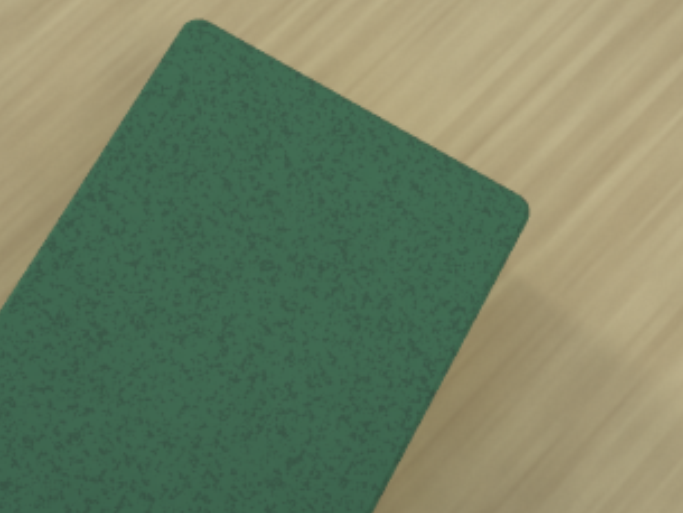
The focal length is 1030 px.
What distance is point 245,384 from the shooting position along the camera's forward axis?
164 mm

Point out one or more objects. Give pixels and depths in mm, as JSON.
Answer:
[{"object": "sponge", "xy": [202, 386], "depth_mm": 163}]

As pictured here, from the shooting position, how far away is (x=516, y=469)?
0.198 metres

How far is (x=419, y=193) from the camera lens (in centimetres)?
17.4

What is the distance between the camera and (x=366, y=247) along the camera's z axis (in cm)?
17.1

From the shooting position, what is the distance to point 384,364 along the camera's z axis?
166 mm

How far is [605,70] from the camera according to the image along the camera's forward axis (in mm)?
221

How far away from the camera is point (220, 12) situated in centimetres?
21.7

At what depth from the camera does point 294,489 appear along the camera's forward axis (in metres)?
0.160
